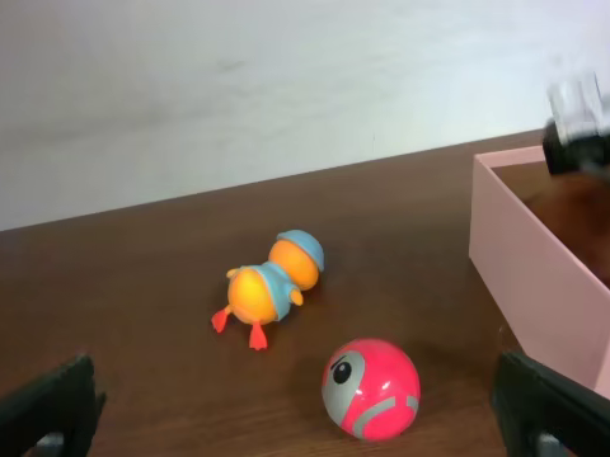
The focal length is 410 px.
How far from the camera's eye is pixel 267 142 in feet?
1.979

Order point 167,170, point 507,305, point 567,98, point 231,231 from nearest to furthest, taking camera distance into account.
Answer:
1. point 567,98
2. point 507,305
3. point 231,231
4. point 167,170

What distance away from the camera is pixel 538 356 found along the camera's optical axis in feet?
0.897

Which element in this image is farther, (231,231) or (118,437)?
(231,231)

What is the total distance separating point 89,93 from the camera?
0.549m

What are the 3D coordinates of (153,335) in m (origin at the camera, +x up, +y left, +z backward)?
(-0.097, 0.137, -0.370)

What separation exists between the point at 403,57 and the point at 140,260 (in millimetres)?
434

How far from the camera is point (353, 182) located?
22.68 inches

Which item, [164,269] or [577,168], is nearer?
[577,168]

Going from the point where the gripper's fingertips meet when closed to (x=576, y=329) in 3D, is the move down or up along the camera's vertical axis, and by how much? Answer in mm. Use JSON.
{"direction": "down", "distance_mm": 21}

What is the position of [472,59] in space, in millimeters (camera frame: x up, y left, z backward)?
(235, -231, -571)

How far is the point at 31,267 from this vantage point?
51.9cm

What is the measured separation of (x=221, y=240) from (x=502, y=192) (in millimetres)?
317

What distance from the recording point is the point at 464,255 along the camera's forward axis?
1.297 ft

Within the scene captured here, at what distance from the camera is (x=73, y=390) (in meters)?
0.084

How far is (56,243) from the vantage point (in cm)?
56.4

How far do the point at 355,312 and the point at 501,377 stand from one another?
263mm

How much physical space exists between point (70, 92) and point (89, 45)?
0.227 feet

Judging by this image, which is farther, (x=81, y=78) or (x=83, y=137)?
(x=83, y=137)

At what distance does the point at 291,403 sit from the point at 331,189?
33.6cm

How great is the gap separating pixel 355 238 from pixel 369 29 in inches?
11.30

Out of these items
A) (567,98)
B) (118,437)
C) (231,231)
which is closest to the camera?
(567,98)

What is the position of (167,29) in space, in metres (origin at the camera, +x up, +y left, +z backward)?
(0.253, 0.176, -0.521)

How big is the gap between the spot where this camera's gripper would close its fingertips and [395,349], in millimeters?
165

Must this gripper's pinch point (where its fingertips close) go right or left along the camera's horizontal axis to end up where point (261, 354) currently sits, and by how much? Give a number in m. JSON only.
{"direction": "left", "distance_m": 0.033}

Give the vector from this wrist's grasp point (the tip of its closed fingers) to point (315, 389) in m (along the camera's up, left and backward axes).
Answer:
(-0.080, -0.010, -0.197)

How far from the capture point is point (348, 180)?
58.3 centimetres
